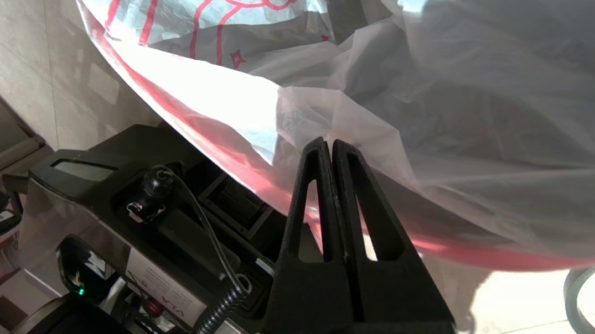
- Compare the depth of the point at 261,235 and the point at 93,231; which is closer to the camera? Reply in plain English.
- The point at 93,231 is nearer the lens.
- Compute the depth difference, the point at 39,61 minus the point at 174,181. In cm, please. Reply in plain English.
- Roughly 35.7 cm farther from the camera.
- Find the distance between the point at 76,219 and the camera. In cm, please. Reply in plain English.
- 38.7 cm.
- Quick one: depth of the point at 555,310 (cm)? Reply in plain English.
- 46.6 cm.
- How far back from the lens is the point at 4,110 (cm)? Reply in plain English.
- The camera is 91.1 cm from the point at 4,110.
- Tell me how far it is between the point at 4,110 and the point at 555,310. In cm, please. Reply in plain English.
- 122.7 cm
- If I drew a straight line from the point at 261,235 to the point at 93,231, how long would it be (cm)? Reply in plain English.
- Around 18.4 cm, point to point.
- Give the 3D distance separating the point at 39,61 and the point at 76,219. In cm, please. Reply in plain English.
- The distance is about 50.1 cm.
